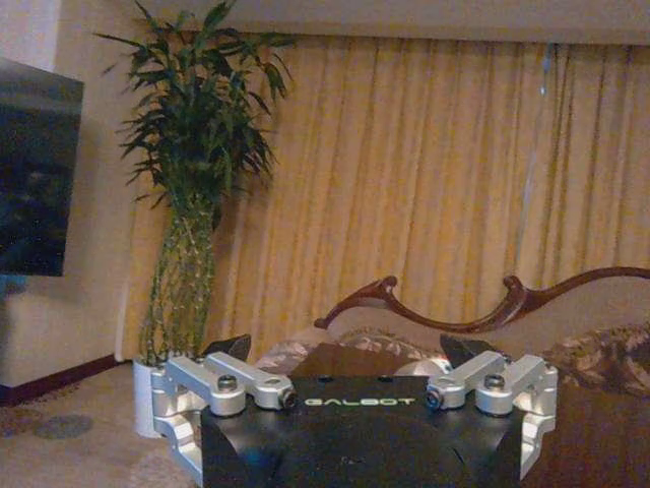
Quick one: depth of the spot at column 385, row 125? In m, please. Roughly 2.47m
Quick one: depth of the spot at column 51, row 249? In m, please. Roughly 1.86m
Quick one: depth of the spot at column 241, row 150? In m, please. Roughly 2.04m
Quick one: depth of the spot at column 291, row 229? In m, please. Roughly 2.57m
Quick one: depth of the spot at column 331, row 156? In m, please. Roughly 2.53m
